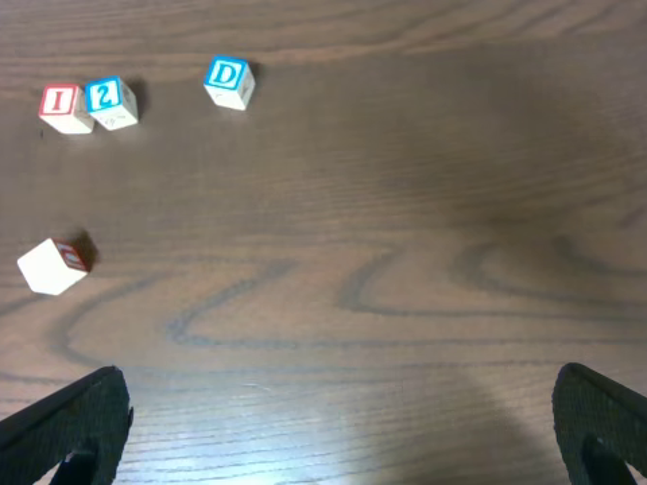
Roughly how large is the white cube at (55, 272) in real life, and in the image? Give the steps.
Real size ≈ 3.9 cm
Edge pixels: (37, 247), (67, 289)
Size in the image = √((67 - 37)² + (289 - 247)²) = 52 px
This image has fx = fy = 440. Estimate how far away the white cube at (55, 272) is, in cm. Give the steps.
Depth = focal length · real size / size in the image = 440 · 3.9 / 52 = 33.0 cm
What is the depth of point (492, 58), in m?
0.38
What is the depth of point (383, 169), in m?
0.37
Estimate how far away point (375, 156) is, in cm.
36.9
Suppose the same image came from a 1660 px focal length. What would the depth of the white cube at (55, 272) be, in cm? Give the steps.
Depth = focal length · real size / size in the image = 1660 · 3.9 / 52 = 124.5 cm
